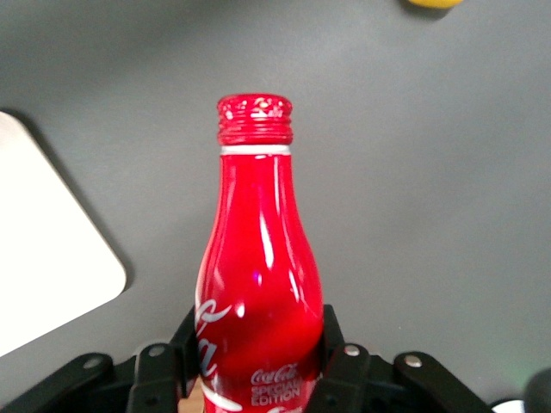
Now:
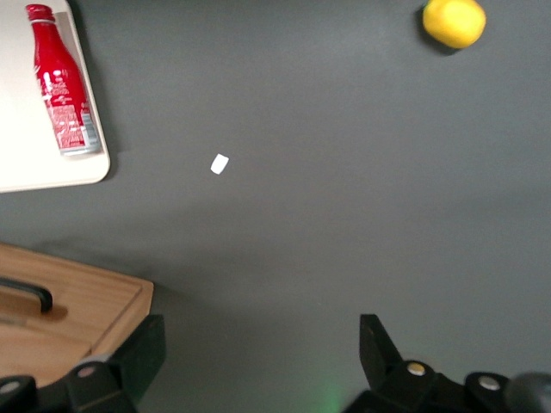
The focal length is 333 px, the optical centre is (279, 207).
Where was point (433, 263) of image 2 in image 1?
[503, 239]
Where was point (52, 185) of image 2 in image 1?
[70, 316]
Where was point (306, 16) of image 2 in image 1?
[278, 35]
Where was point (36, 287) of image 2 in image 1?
out of view
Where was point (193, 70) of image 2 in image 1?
[177, 137]
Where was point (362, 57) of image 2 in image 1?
[351, 55]
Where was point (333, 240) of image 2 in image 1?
[390, 256]
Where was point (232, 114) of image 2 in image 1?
hidden
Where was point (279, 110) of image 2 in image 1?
hidden
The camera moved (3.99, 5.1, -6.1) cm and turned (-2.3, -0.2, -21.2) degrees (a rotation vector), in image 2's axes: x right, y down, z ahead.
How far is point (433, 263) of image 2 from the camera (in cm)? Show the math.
Match in image 1: (503, 239)
Lens distortion: small
Without the rotation = (503, 239) rotated by (2.3, 0.2, 21.2) degrees = (479, 304)
Shift in x = 479 − 433 = 46 px
Pixels from centre = 479 − 279 = 200 px
Depth = (focal length × move right − pixels from centre × move ahead) ÷ shift = (333 × 3.99 − 200 × (-6.1)) ÷ 46 = (1328.67 − (-1220)) ÷ 46 = 2548.67 ÷ 46 = 55.4 cm
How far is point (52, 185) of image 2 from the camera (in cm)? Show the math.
Match in image 1: (70, 316)
Lens distortion: small
Without the rotation = (70, 316) rotated by (2.3, 0.2, 21.2) degrees = (51, 220)
Shift in y = 220 − 185 = 35 px
Pixels from centre = 220 − 207 = 13 px
Depth = (focal length × move down − pixels from centre × move ahead) ÷ shift = (333 × 5.1 − 13 × (-6.1)) ÷ 35 = (1698.3 − (-79.3)) ÷ 35 = 1777.6 ÷ 35 = 50.8 cm
